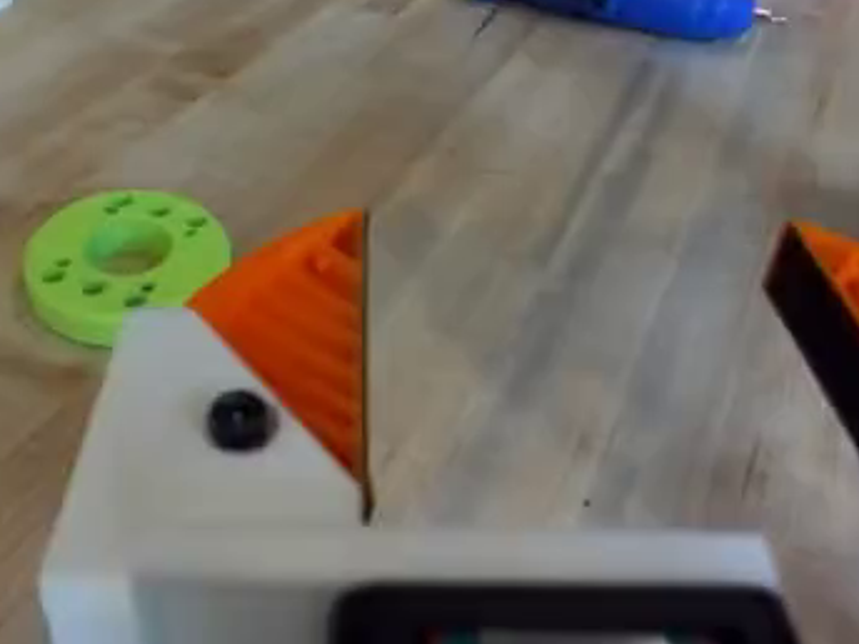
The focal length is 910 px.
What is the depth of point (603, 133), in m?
0.552
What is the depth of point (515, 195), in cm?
49.3
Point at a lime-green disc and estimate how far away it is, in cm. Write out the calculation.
Position in the image: (126, 250)
Endpoints: (34, 306), (203, 210)
Size in the image = sqrt((203 - 34)^2 + (306 - 210)^2) = 194 px
True size: about 8.8 cm
Distance from the camera = focal length * true size / size in the image = 910 * 8.8 / 194 = 41.3 cm
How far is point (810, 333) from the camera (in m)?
0.157
